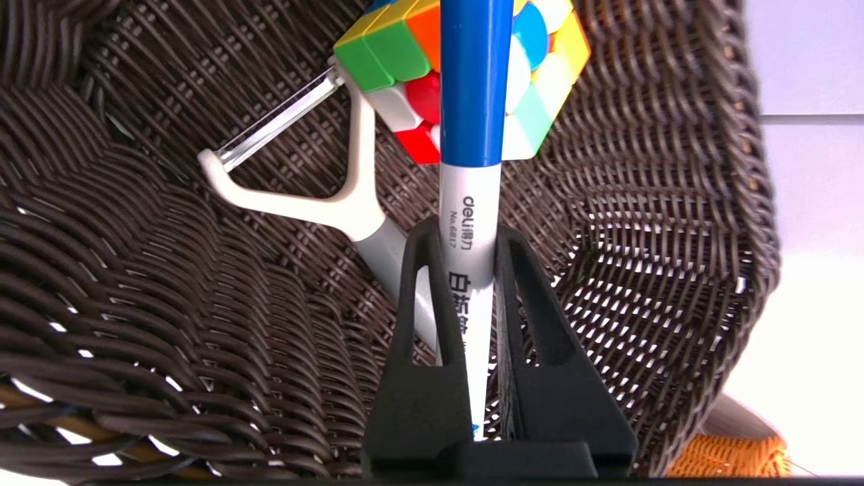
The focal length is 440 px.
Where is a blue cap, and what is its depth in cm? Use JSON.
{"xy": [475, 19], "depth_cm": 8.6}
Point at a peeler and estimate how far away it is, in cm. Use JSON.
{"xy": [349, 211], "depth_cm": 16.4}
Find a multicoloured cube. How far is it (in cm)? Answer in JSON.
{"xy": [388, 48], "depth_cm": 13.8}
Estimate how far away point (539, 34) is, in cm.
14.0
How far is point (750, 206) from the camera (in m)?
0.183
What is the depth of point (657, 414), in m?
0.207
